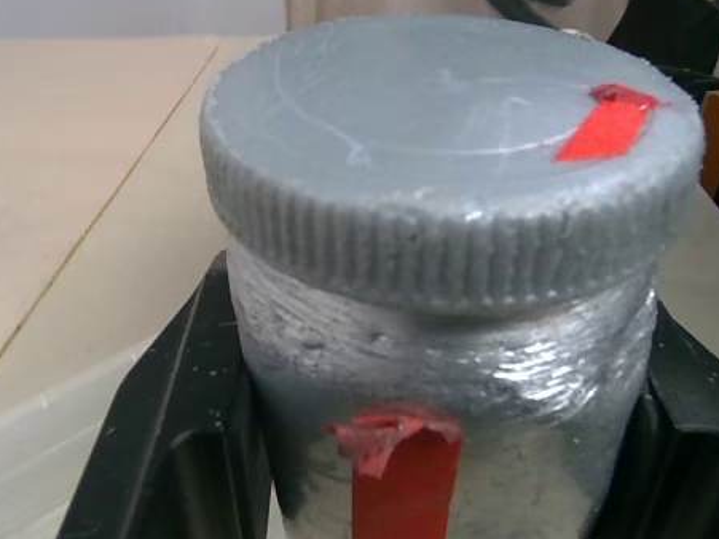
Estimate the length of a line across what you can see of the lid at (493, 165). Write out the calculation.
Actual size ~ 4.3 cm
Edge pixels: (204, 165), (697, 165)
Apparent size = 697 - 204 = 493 px
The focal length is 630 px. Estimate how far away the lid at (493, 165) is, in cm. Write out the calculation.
Distance = focal length * actual size / apparent size = 630 * 4.3 / 493 = 5.5 cm
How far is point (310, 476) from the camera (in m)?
0.066
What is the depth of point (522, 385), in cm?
5.4
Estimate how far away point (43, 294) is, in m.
0.328
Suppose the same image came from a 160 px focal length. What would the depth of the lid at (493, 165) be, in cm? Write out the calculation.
Distance = focal length * actual size / apparent size = 160 * 4.3 / 493 = 1.4 cm
